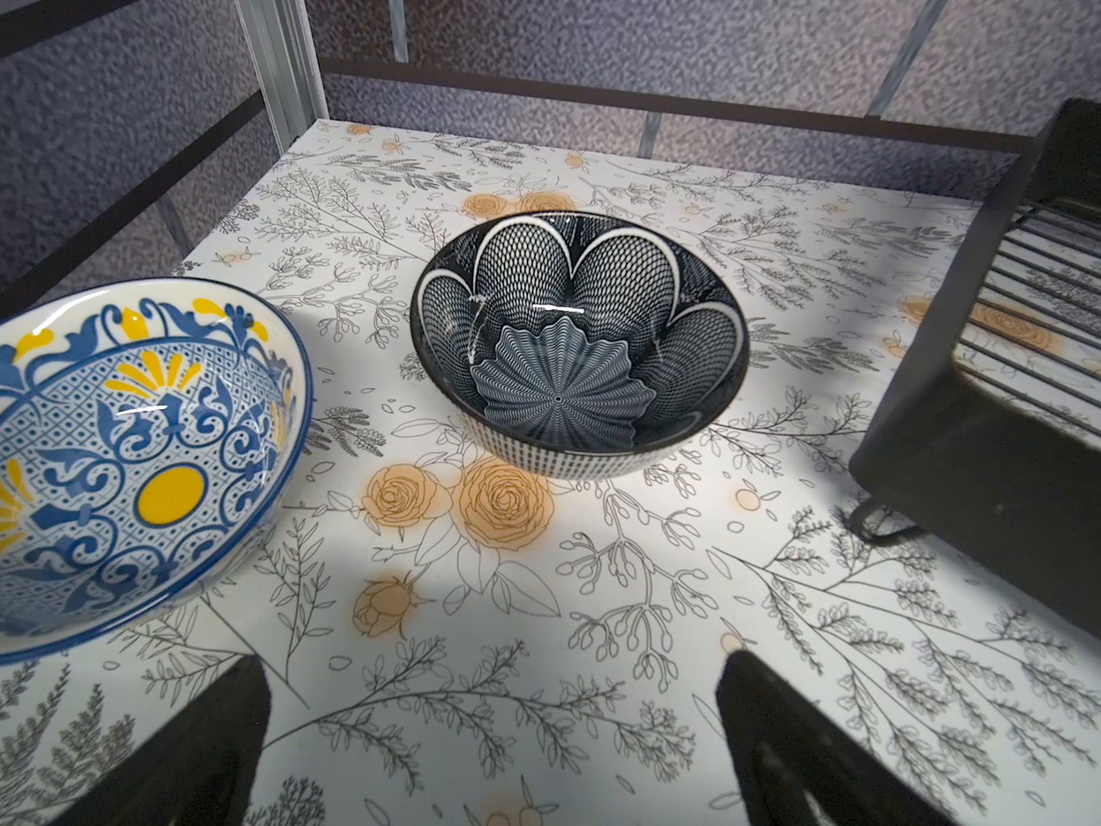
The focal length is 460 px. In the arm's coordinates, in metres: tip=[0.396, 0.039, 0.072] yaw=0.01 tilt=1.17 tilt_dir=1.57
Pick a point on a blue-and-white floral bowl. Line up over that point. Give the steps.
Blue-and-white floral bowl: pixel (62, 483)
Spot straight below the gripper: (486, 723)
Error right in the image: about -0.149 m
Error up in the image: about 0.065 m
Image right, in the arm's axes = (cos(yaw), sin(yaw)) = (cos(0.01), sin(0.01)) = (1.000, 0.010)
Image up, in the arm's axes = (-sin(yaw), cos(yaw)) = (-0.010, 1.000)
Move = error right * image right + error up * image up = -0.149 * (1.000, 0.010) + 0.065 * (-0.010, 1.000) = (-0.150, 0.064) m
Target = tip + move = (0.396, 0.039) + (-0.150, 0.064) = (0.246, 0.103) m
Distance to move = sqrt((-0.150)^2 + 0.064^2) = 0.163 m
Already lined up (within 0.02 m)? 0.163 >= 0.02, so no
